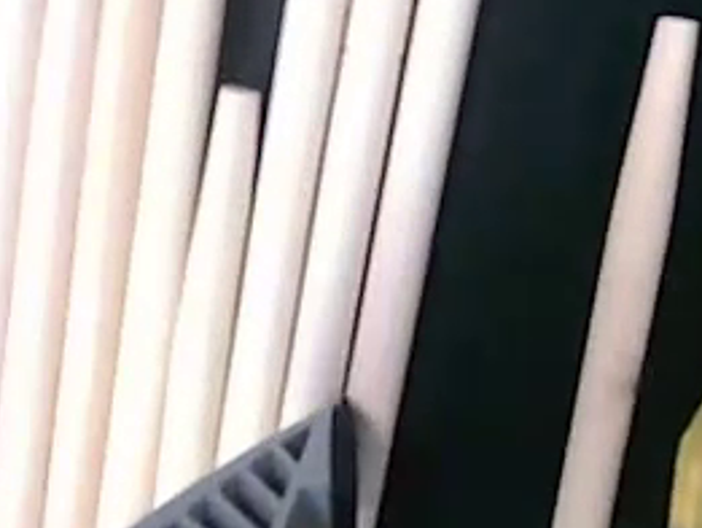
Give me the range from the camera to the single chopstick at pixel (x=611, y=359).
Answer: About 0.124 m
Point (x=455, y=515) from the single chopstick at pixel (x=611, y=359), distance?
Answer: About 0.024 m
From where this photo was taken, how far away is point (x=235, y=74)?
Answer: About 0.127 m
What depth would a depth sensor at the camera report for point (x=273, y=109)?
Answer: About 0.126 m
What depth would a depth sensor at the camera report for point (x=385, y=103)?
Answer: About 0.123 m
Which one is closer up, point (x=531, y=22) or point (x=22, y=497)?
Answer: Point (x=531, y=22)
